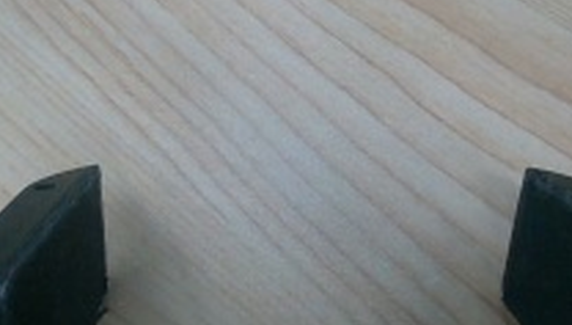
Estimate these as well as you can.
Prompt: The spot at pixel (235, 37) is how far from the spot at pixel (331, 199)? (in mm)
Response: 45

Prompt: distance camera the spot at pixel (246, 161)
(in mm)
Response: 118

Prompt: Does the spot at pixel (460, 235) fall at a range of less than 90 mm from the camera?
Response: No.

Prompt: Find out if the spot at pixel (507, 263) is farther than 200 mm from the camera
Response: No.

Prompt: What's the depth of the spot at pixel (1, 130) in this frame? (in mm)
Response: 119

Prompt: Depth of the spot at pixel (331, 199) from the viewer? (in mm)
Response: 115

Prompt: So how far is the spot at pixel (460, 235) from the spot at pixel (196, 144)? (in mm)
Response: 53

